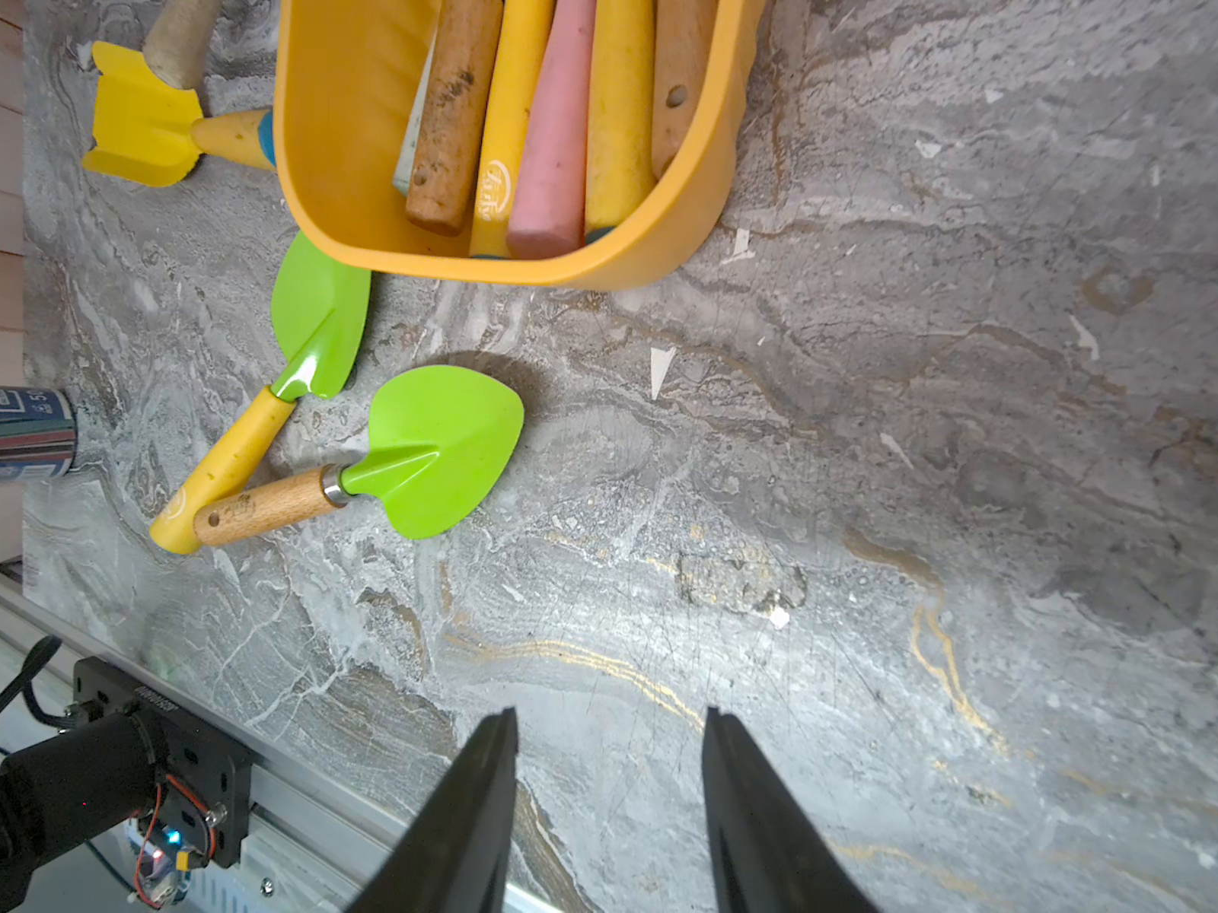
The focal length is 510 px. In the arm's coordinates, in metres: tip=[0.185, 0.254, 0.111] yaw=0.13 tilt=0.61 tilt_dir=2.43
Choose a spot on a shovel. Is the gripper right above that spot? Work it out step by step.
Shovel: at (442, 413)
Going straight down, the gripper lands at: (735, 593)
Offset right in the image ≈ -0.130 m
Offset up in the image ≈ 0.062 m
Image right, in the arm's axes = (cos(yaw), sin(yaw)) = (cos(0.13), sin(0.13)) = (0.992, 0.130)
Image up, in the arm's axes = (-sin(yaw), cos(yaw)) = (-0.130, 0.992)
Move = offset right × image right + offset up × image up = -0.130 × (0.992, 0.130) + 0.062 × (-0.130, 0.992) = (-0.137, 0.045) m
Goal = tip + move = (0.185, 0.254) + (-0.137, 0.045) = (0.048, 0.299) m
Distance to move = √((-0.137)² + 0.045²) = 0.144 m
Lined up (within 0.02 m)? 0.144 ≥ 0.02, so no
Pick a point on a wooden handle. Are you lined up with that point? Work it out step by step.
Wooden handle: at (285, 502)
Going straight down, the gripper lands at: (735, 593)
Offset right in the image ≈ -0.215 m
Offset up in the image ≈ 0.022 m
Image right, in the arm's axes = (cos(yaw), sin(yaw)) = (cos(0.13), sin(0.13)) = (0.992, 0.130)
Image up, in the arm's axes = (-sin(yaw), cos(yaw)) = (-0.130, 0.992)
Move = offset right × image right + offset up × image up = -0.215 × (0.992, 0.130) + 0.022 × (-0.130, 0.992) = (-0.216, -0.006) m
Goal = tip + move = (0.185, 0.254) + (-0.216, -0.006) = (-0.031, 0.248) m
Distance to move = √((-0.216)² + (-0.006)²) = 0.216 m
Lined up (within 0.02 m)? 0.216 ≥ 0.02, so no
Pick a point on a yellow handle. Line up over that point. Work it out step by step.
Yellow handle: at (219, 477)
Going straight down, the gripper lands at: (735, 593)
Offset right in the image ≈ -0.265 m
Offset up in the image ≈ 0.032 m
Image right, in the arm's axes = (cos(yaw), sin(yaw)) = (cos(0.13), sin(0.13)) = (0.992, 0.130)
Image up, in the arm's axes = (-sin(yaw), cos(yaw)) = (-0.130, 0.992)
Move = offset right × image right + offset up × image up = -0.265 × (0.992, 0.130) + 0.032 × (-0.130, 0.992) = (-0.267, -0.003) m
Goal = tip + move = (0.185, 0.254) + (-0.267, -0.003) = (-0.082, 0.251) m
Distance to move = √((-0.267)² + (-0.003)²) = 0.267 m
Lined up before moving (within 0.02 m)? 0.267 ≥ 0.02, so no
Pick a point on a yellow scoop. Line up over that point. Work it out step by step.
Yellow scoop: at (153, 131)
Going straight down, the gripper lands at: (735, 593)
Offset right in the image ≈ -0.348 m
Offset up in the image ≈ 0.225 m
Image right, in the arm's axes = (cos(yaw), sin(yaw)) = (cos(0.13), sin(0.13)) = (0.992, 0.130)
Image up, in the arm's axes = (-sin(yaw), cos(yaw)) = (-0.130, 0.992)
Move = offset right × image right + offset up × image up = -0.348 × (0.992, 0.130) + 0.225 × (-0.130, 0.992) = (-0.374, 0.178) m
Goal = tip + move = (0.185, 0.254) + (-0.374, 0.178) = (-0.189, 0.432) m
Distance to move = √((-0.374)² + 0.178²) = 0.414 m
Lined up before moving (within 0.02 m)? 0.414 ≥ 0.02, so no
